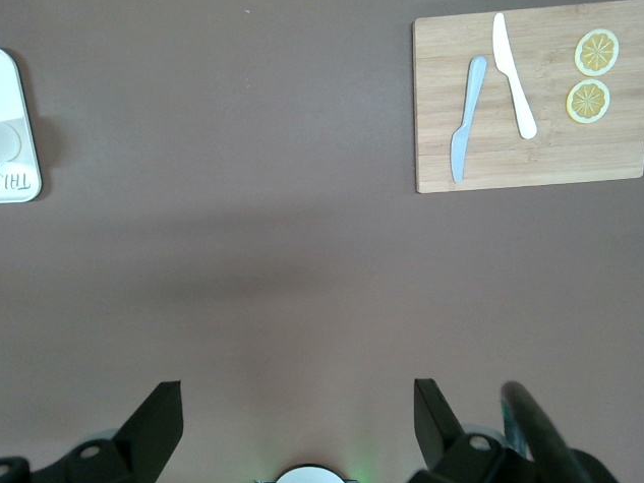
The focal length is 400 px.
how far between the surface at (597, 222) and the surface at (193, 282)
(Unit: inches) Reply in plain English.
A string stretched from the surface at (597, 222) to the surface at (193, 282) would measure 25.0 in.

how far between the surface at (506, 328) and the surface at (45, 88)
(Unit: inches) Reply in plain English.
A string stretched from the surface at (506, 328) to the surface at (45, 88) would measure 31.3 in.

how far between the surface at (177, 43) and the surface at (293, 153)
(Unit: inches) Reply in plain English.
A string stretched from the surface at (177, 43) to the surface at (293, 153) would measure 8.8 in.

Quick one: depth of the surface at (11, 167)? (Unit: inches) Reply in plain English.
The distance from the camera to the surface at (11, 167) is 23.3 in.

